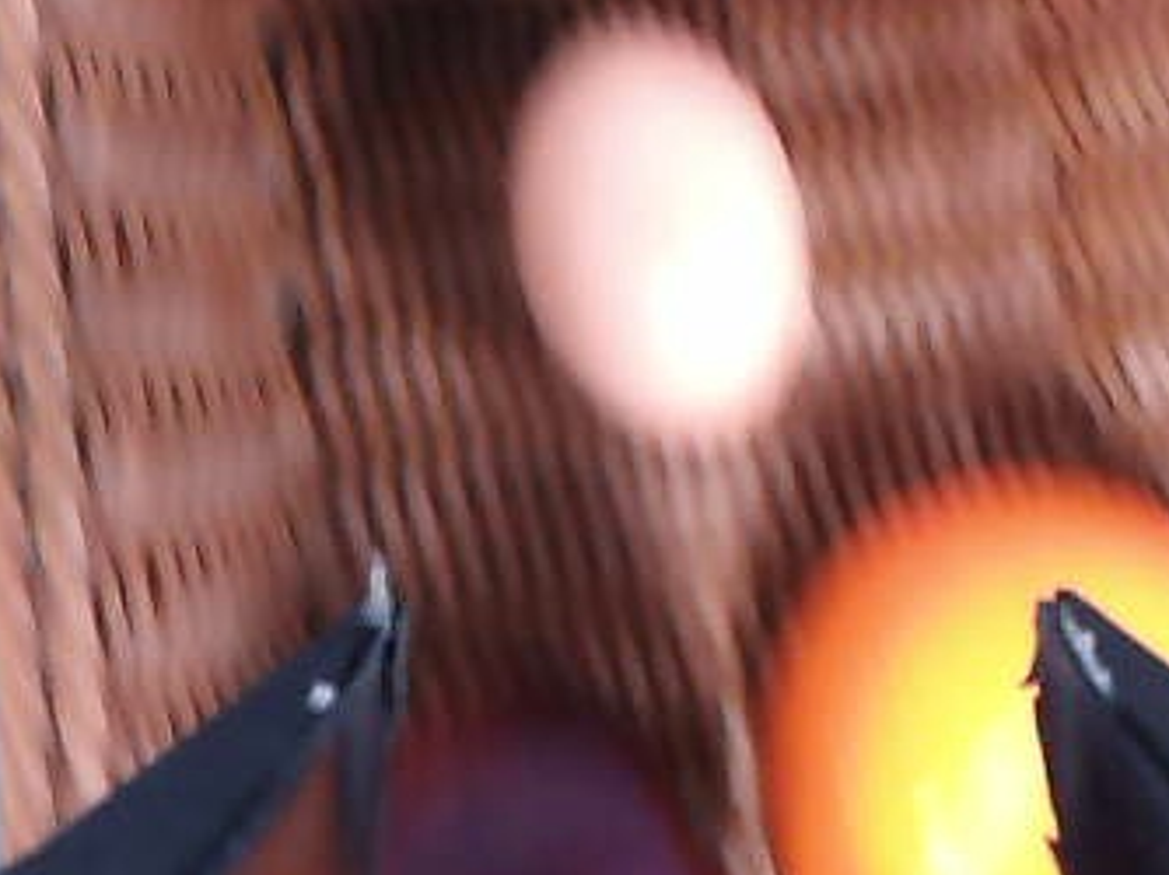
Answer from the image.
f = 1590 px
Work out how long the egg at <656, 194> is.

approximately 62 mm

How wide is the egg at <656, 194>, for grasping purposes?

approximately 43 mm

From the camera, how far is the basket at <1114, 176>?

approximately 266 mm

